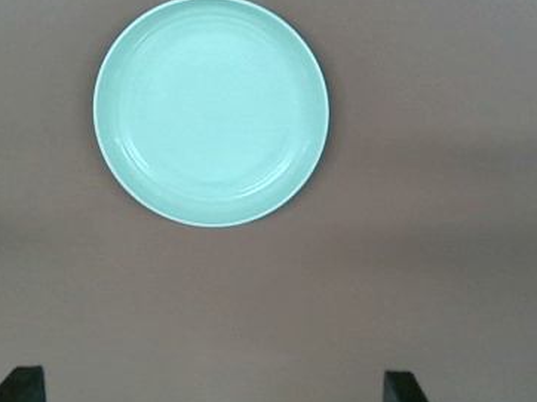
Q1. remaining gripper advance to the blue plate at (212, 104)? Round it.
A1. ~35 cm.

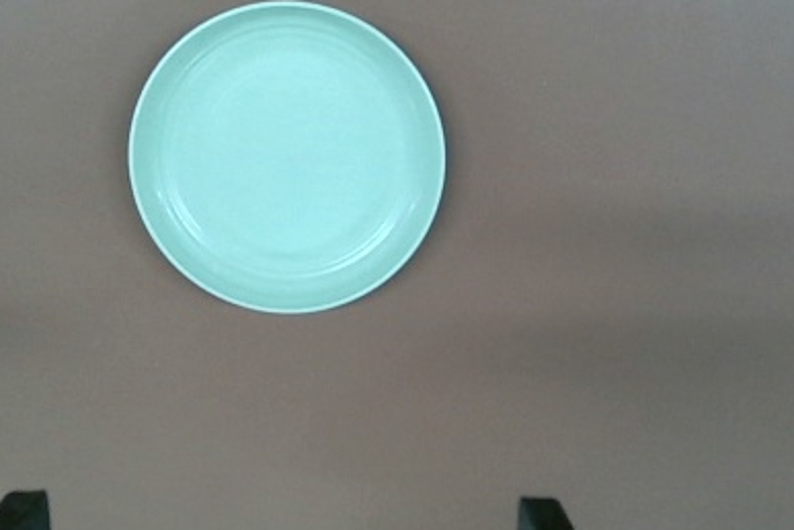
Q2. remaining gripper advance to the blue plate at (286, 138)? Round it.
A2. ~36 cm.

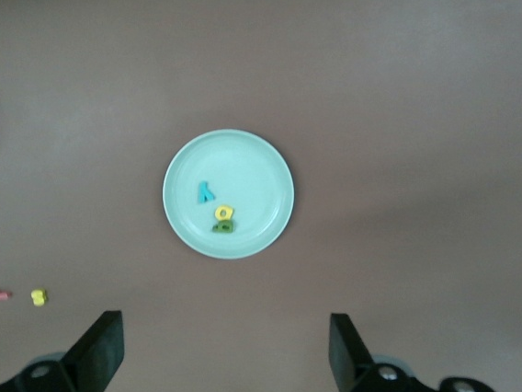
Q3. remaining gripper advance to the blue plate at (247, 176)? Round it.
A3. ~40 cm.

